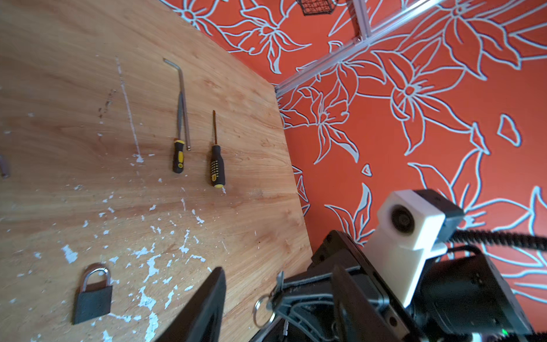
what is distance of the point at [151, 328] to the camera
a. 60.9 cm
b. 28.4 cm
b
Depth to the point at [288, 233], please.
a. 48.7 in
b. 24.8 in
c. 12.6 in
b
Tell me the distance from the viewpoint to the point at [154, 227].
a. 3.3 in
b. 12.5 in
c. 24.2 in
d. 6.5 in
b
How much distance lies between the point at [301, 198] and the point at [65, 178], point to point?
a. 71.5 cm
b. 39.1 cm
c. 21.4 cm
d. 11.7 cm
a
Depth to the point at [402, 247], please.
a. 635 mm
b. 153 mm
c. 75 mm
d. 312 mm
b
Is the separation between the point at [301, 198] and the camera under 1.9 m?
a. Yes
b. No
a
